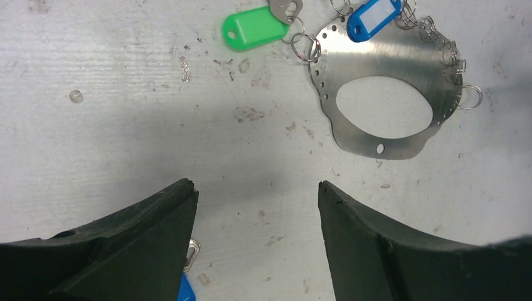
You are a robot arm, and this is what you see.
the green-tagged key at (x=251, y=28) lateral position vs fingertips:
Left 0.4 centimetres.
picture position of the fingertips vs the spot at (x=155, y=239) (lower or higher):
Higher.
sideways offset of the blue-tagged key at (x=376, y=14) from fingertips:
Right 8.8 centimetres.
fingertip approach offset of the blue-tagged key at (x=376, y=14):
13.1 centimetres.
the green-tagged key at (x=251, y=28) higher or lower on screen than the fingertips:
Higher.
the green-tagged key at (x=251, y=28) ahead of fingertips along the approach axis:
9.2 centimetres.
